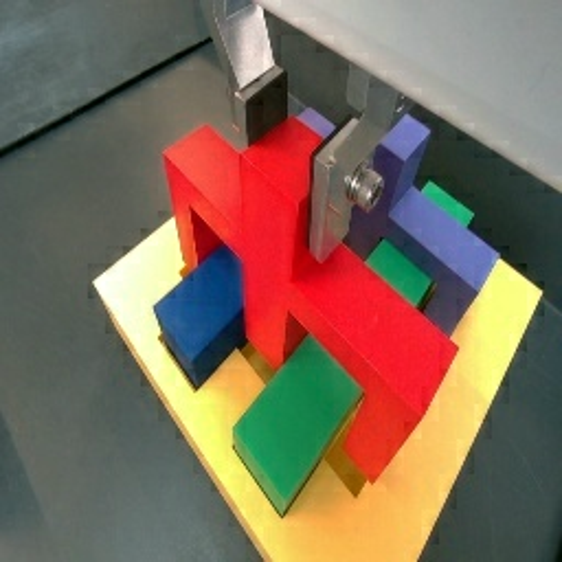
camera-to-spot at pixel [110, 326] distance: 28cm
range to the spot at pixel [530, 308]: 24cm
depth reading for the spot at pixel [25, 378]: 26cm
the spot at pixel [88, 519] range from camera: 22cm
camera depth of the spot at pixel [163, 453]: 24cm
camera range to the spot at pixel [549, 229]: 29cm
